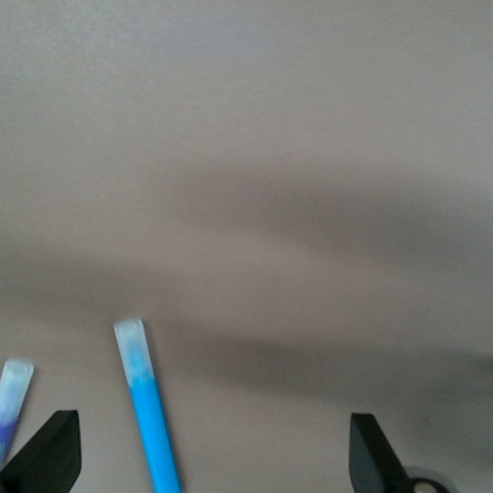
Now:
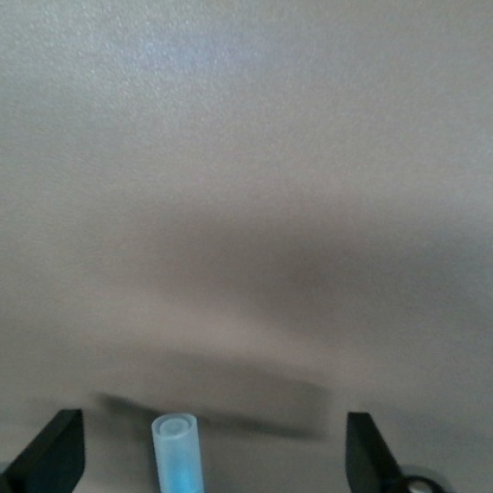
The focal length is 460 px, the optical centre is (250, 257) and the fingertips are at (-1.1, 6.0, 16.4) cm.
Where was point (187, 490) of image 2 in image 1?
[140, 366]
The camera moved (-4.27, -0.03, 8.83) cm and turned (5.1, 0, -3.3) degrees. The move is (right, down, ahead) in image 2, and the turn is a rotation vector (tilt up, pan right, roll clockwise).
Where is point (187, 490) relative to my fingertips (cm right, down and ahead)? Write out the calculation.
Match in image 1: (140, 366)
Lens distortion: small
With the camera's turn undone = (140, 366) rotated by (-5.1, 0, 3.3) degrees = (130, 404)
Disparity in y = 404 - 490 = -86 px
Pixels from centre = 404 - 257 = 147 px
Depth = (focal length · move down - pixels from centre · move ahead) / disparity = (460 · (-0.03) - 147 · 8.83) / (-86) = (-13.8 - 1298.01) / (-86) = -1311.81 / (-86) = 15.3 cm
Right of the camera = (x - centre x) · depth / focal length = (187 - 250) · 15.3 / 460 = -2.1 cm
Down from the camera = (y - centre y) · depth / focal length = (490 - 257) · 15.3 / 460 = 7.7 cm
Offset = (right, down, depth) - fingertips = (-2.1, 7.7, 15.3) - (-1.1, 6.0, 16.4) = (-1.0, 1.7, -1.1) cm
Between the fingers? maybe
